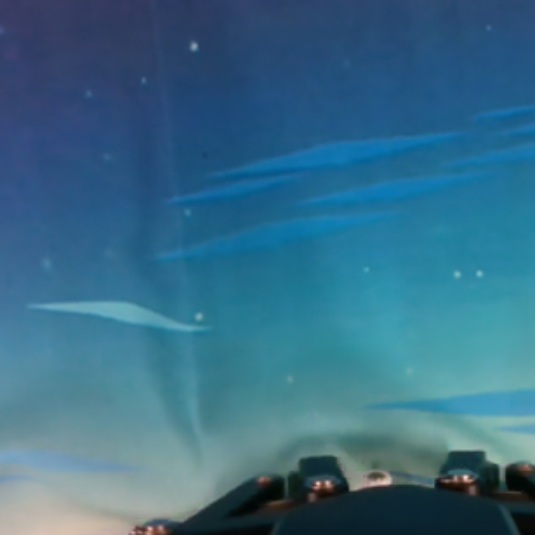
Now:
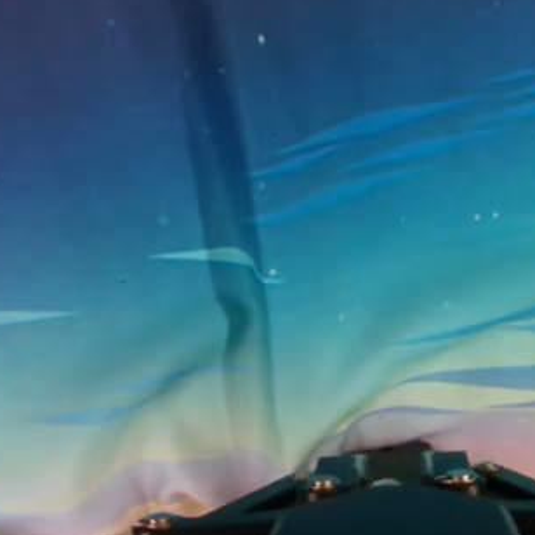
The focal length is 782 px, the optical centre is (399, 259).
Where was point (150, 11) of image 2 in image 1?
[63, 0]
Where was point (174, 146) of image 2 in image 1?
[81, 167]
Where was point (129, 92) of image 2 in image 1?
[30, 98]
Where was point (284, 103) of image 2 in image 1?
[221, 124]
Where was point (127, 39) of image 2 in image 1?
[32, 32]
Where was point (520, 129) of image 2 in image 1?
[508, 175]
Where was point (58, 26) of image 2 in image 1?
out of view
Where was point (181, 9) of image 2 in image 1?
[101, 1]
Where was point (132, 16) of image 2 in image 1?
[41, 5]
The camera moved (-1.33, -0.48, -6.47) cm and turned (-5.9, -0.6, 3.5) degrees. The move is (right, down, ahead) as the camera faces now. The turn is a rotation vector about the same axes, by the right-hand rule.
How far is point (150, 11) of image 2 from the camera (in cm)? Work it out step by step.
Same point in image 1: (63, 0)
Lens distortion: small
Corrected for the turn = (63, 0) rotated by (5.9, 0.6, -3.5) degrees = (41, -69)
Shift in x = 41 − 150 = -109 px
Pixels from centre = 41 − 399 = -358 px
Depth = (focal length × move right − pixels from centre × move ahead) ÷ shift = (782 × (-1.33) − (-358) × (-6.47)) ÷ (-109) = (-1040.06 − 2316.26) ÷ (-109) = -3356.32 ÷ (-109) = 30.8 cm
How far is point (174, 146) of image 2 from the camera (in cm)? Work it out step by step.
Same point in image 1: (81, 167)
Lens distortion: small
Corrected for the turn = (81, 167) rotated by (5.9, 0.6, -3.5) degrees = (78, 104)
Shift in x = 78 − 174 = -96 px
Pixels from centre = 78 − 399 = -321 px
Depth = (focal length × move right − pixels from centre × move ahead) ÷ shift = (782 × (-1.33) − (-321) × (-6.47)) ÷ (-96) = (-1040.06 − 2076.87) ÷ (-96) = -3116.93 ÷ (-96) = 32.5 cm
